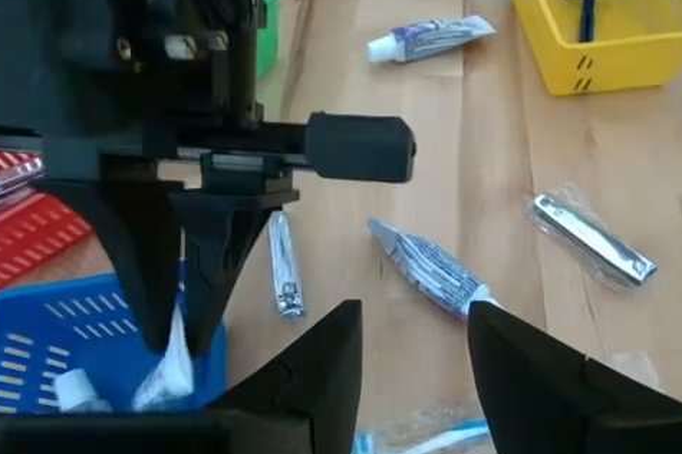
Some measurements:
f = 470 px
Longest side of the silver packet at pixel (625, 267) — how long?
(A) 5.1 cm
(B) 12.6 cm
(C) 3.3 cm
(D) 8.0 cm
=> (D)
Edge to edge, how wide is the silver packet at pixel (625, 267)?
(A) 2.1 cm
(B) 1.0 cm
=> (A)
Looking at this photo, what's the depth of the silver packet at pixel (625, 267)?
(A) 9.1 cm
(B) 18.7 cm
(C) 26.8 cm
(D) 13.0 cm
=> (C)
